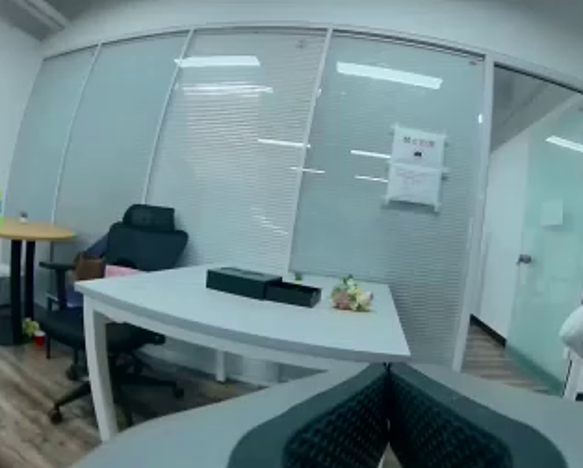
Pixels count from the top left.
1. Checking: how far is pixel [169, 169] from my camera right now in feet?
6.7 ft
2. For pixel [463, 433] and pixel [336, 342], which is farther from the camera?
pixel [336, 342]
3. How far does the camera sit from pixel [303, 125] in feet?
5.8 ft
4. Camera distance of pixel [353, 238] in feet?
5.5 ft
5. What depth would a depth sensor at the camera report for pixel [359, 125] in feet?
5.5 ft
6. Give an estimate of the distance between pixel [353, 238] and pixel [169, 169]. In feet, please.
4.5 ft
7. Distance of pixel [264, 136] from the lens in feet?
6.0 ft
